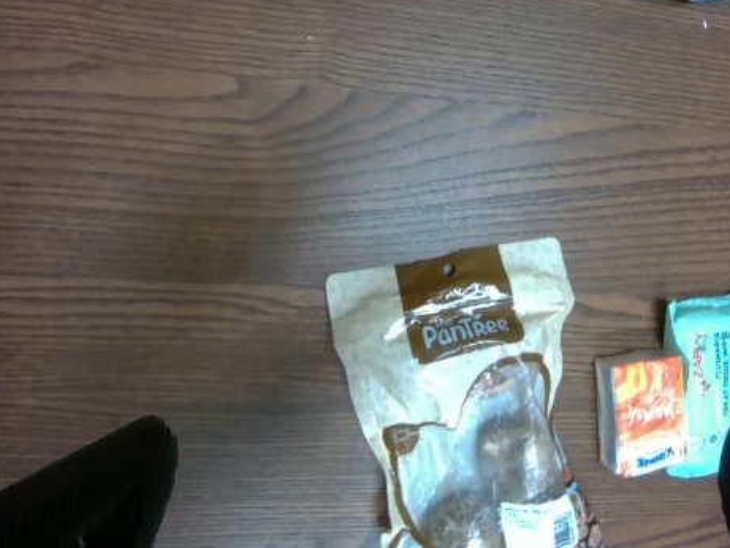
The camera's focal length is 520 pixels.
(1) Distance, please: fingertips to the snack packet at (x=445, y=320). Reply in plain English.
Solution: That's about 21.4cm.
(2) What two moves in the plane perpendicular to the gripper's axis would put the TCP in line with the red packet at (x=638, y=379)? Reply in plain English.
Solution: Shift 13.1cm right and 14.2cm down.
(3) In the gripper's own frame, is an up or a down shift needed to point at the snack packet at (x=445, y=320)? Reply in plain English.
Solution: The gripper should go down.
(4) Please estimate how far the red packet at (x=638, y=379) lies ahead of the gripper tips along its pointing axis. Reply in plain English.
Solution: Approx. 19.6cm.
